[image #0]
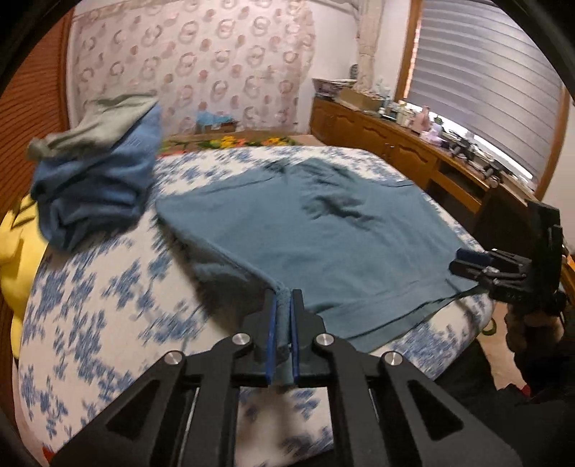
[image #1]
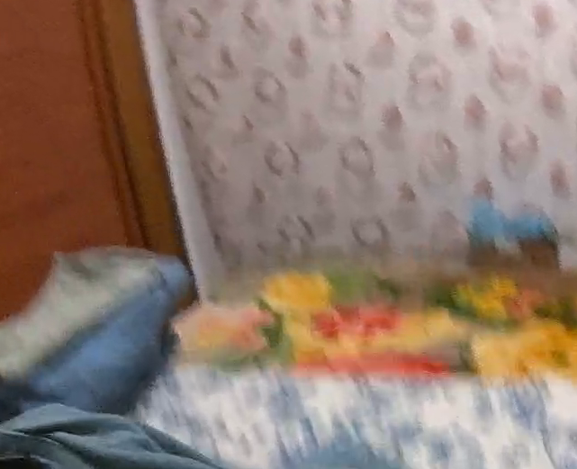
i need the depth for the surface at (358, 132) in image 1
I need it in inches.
86.7 inches
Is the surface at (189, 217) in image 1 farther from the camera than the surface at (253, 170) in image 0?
yes
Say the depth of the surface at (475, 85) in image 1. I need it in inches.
77.9 inches
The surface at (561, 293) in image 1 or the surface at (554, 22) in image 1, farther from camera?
the surface at (554, 22) in image 1
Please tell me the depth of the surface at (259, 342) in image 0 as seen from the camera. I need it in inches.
3.0 inches
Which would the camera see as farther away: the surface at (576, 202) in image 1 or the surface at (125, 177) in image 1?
the surface at (576, 202) in image 1
